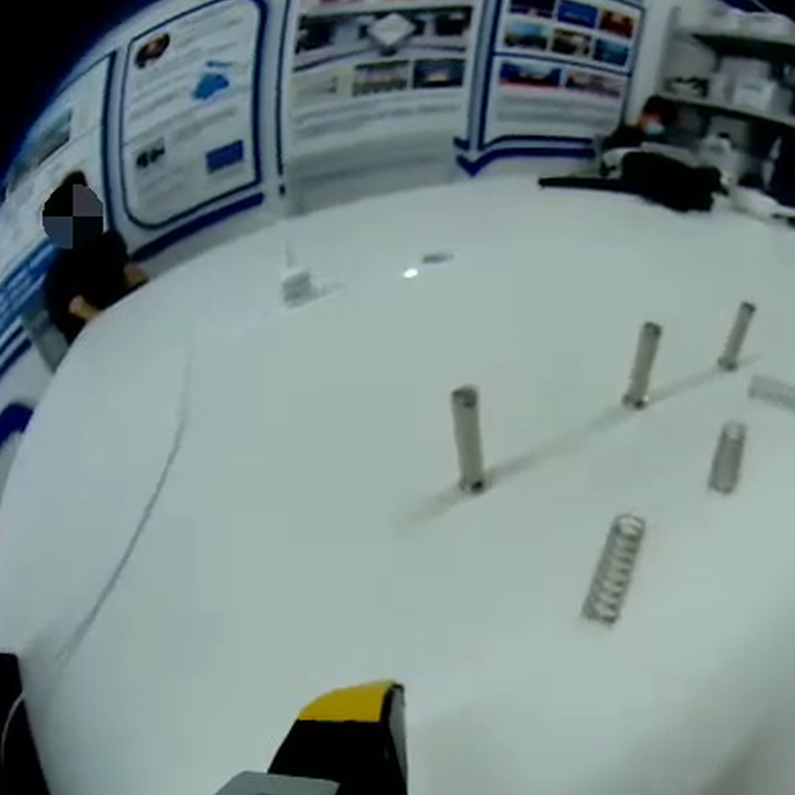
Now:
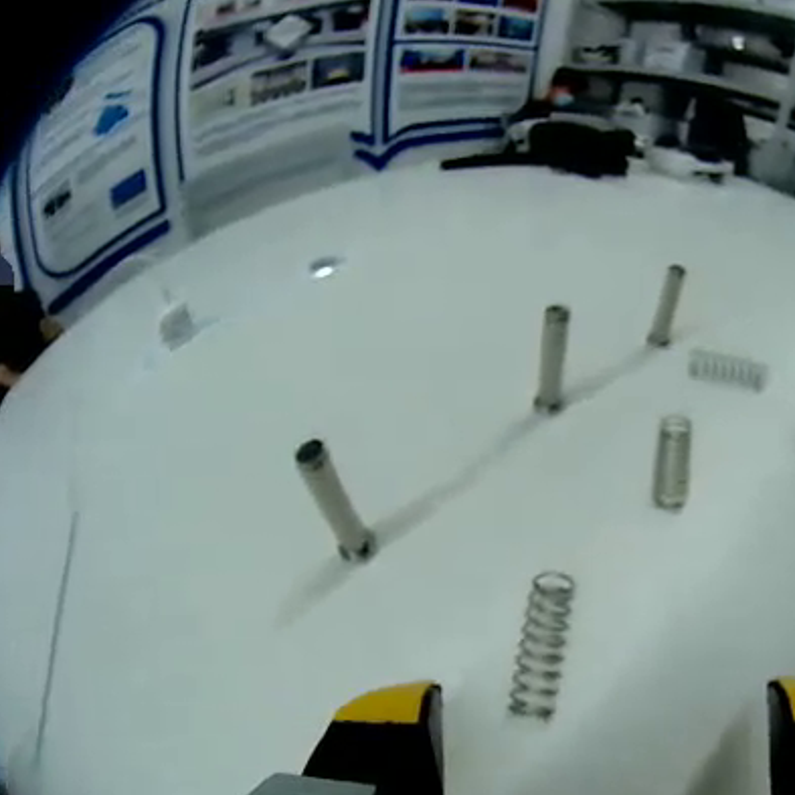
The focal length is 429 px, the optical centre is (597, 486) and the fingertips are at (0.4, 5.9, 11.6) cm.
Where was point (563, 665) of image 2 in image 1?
[627, 590]
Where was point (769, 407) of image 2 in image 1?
out of view
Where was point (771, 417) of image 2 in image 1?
out of view
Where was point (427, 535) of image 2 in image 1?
[532, 482]
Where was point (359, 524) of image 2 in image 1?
[480, 464]
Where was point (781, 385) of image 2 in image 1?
out of view
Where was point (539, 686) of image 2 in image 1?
[607, 601]
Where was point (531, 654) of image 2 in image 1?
[605, 576]
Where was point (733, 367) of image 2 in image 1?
[786, 393]
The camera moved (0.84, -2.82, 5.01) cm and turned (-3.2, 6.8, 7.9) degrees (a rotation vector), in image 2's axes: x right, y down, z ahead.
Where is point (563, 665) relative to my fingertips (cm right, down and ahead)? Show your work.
Match in image 1: (627, 590)
Lens distortion: too large to triangulate
Depth ≈ 14.2 cm
Right of the camera ≈ -1.2 cm
Down from the camera ≈ 6.3 cm
Offset = (right, down, depth) − fingertips = (-1.2, 6.3, 14.2) − (0.4, 5.9, 11.6) = (-1.6, 0.4, 2.6) cm
Between the fingers? no
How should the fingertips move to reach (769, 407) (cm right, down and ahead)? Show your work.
Match in image 1: out of view, so can't triangulate
Depth ≈ 25.9 cm
Right of the camera ≈ 11.1 cm
Down from the camera ≈ -5.1 cm
Offset = (right, down, depth) − fingertips = (11.1, -5.1, 25.9) − (0.4, 5.9, 11.6) = (10.7, -11.0, 14.3) cm
Between the fingers? no
